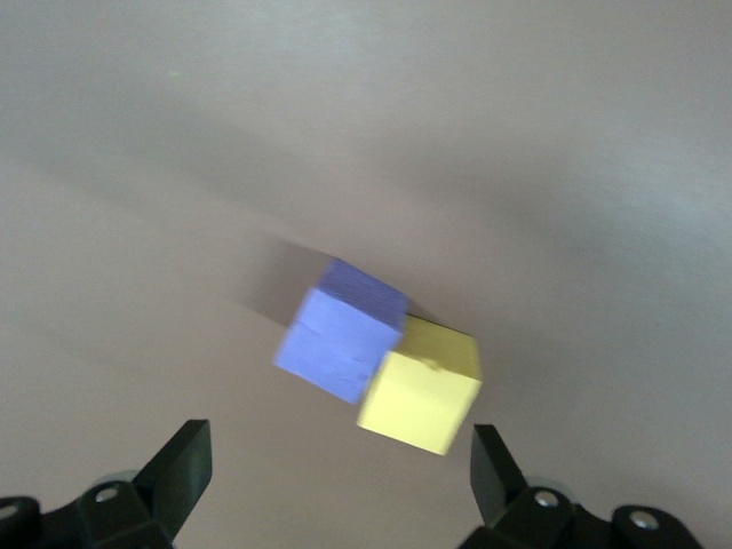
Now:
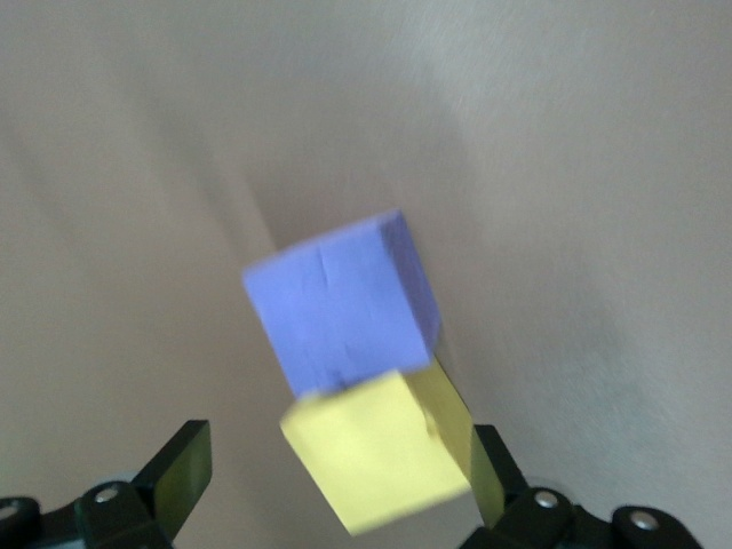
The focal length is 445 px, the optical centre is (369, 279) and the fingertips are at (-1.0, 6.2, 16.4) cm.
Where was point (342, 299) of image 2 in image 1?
[332, 336]
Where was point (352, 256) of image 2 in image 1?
[320, 312]
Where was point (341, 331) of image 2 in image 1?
[345, 352]
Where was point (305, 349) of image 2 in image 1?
[336, 375]
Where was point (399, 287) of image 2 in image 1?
[357, 310]
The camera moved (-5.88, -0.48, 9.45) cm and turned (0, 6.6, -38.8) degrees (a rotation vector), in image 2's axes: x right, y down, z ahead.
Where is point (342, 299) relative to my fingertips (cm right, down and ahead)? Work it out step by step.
Match in image 1: (332, 336)
Lens distortion: small
With the camera's turn undone = (332, 336) rotated by (0, -6.6, 38.8) degrees = (255, 284)
Parallax in x = 255 - 342 = -87 px
Pixels from centre = 255 - 369 = -114 px
Depth = (focal length * move right - pixels from centre * move ahead) / parallax = (445 * (-5.88) - (-114) * 9.45) / (-87) = (-2616.6 - (-1077.3)) / (-87) = -1539.3 / (-87) = 17.7 cm
Right of the camera = (x - centre x) * depth / focal length = (342 - 369) * 17.7 / 445 = -1.1 cm
Down from the camera = (y - centre y) * depth / focal length = (299 - 279) * 17.7 / 445 = 0.8 cm
Offset = (right, down, depth) - fingertips = (-1.1, 0.8, 17.7) - (-1.0, 6.2, 16.4) = (-0.1, -5.4, 1.3) cm
Would the fingertips close on that exact spot? no
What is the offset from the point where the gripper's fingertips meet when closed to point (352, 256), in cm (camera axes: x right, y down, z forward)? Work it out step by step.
Match in image 1: (320, 312)
Lens distortion: small
With the camera's turn undone = (320, 312) rotated by (0, -6.6, 38.8) degrees = (261, 257)
Parallax in x = 261 - 352 = -91 px
Pixels from centre = 261 - 369 = -108 px
Depth = (focal length * move right - pixels from centre * move ahead) / parallax = (445 * (-5.88) - (-108) * 9.45) / (-91) = (-2616.6 - (-1020.6)) / (-91) = -1596 / (-91) = 17.5 cm
Right of the camera = (x - centre x) * depth / focal length = (352 - 369) * 17.5 / 445 = -0.7 cm
Down from the camera = (y - centre y) * depth / focal length = (256 - 279) * 17.5 / 445 = -0.9 cm
Offset = (right, down, depth) - fingertips = (-0.7, -0.9, 17.5) - (-1.0, 6.2, 16.4) = (0.3, -7.1, 1.1) cm
Would the fingertips close on that exact spot? no
